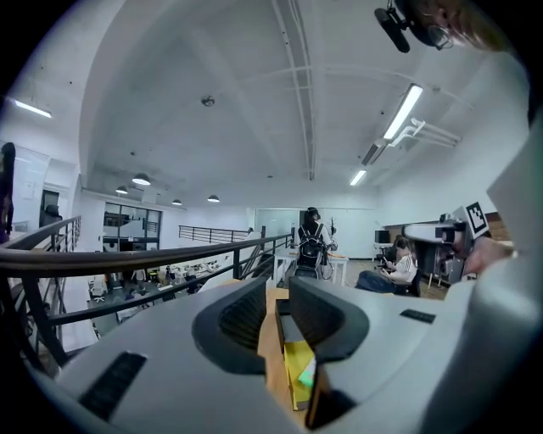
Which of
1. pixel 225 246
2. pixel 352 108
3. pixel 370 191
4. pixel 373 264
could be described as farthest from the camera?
pixel 370 191

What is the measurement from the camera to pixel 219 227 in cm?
606.1

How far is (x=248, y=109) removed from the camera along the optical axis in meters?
2.188

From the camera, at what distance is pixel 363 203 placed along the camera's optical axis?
4.688 m

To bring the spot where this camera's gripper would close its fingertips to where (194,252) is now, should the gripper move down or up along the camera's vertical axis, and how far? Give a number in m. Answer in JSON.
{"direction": "down", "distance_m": 0.180}

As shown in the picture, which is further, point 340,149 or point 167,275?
point 167,275

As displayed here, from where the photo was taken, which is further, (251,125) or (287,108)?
(251,125)

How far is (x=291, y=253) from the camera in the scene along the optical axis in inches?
88.19

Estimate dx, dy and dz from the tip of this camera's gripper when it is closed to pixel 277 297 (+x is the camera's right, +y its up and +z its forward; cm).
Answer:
(1.0, -44.9, 59.7)

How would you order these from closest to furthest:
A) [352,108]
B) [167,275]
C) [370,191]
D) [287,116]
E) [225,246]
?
[225,246] < [352,108] < [287,116] < [370,191] < [167,275]

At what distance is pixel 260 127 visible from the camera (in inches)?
107.84

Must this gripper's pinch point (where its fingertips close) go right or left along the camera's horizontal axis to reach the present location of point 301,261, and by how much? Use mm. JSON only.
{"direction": "right", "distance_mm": 372}

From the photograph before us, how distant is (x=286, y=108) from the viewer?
2.135 meters

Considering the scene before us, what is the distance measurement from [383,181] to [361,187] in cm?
97.4

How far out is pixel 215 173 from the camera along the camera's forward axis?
5.034 metres

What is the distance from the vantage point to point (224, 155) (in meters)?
3.877

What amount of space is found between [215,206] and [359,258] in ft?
23.309

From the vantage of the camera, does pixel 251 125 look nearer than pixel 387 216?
Yes

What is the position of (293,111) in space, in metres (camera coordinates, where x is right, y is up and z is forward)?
(0.395, 2.164, 2.207)

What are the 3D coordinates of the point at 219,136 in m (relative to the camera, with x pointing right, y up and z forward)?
(-1.477, 2.133, 2.986)

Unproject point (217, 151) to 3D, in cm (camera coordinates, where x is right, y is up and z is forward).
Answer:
(-179.4, 205.2, 363.2)

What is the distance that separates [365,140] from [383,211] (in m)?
3.073

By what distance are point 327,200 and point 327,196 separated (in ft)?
0.603

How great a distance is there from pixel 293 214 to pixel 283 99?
4438 millimetres

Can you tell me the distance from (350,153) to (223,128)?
11.670 ft

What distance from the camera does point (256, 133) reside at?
290.9 cm

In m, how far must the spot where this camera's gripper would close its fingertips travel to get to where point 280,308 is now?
0.509
